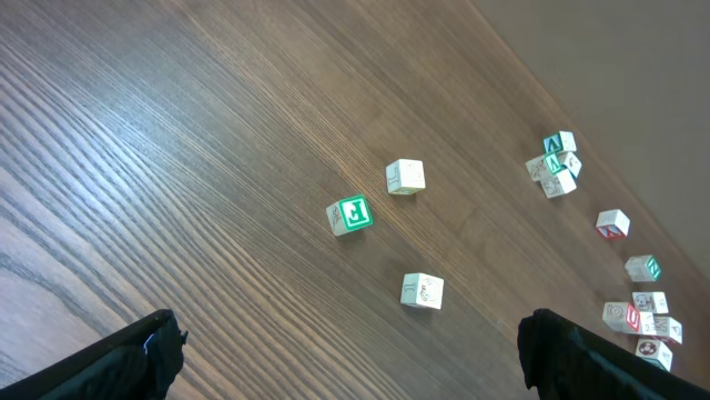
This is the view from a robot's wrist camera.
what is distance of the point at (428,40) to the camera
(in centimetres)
roughly 47.7 cm

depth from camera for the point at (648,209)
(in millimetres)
roughly 619 mm

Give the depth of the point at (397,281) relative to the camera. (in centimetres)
roughly 37.1 cm

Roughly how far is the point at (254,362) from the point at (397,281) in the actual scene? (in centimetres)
roughly 15.6 cm

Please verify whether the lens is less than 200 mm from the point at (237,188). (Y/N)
N

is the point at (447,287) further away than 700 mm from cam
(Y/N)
N

